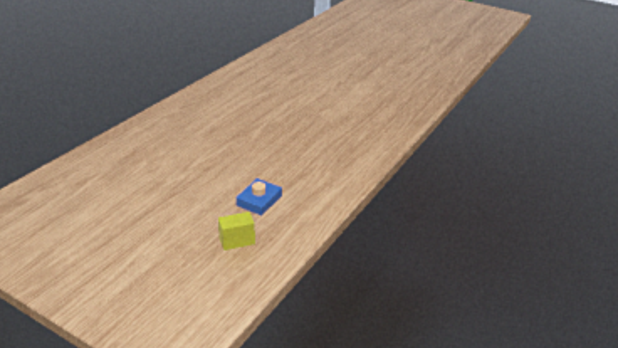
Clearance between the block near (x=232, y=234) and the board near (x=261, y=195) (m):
0.050 meters
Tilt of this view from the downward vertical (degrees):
55°
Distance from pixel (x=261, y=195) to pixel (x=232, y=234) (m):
0.133 meters
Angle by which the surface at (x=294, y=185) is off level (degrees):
0°
